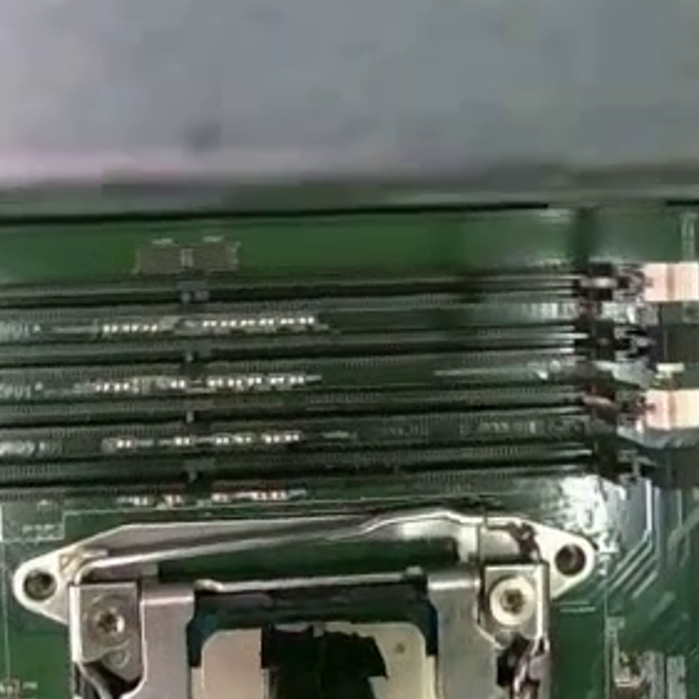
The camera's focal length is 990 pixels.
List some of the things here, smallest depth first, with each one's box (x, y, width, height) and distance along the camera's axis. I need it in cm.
silver screw: [90, 602, 39, 42], 17.1 cm
silver screw: [488, 577, 47, 50], 17.4 cm

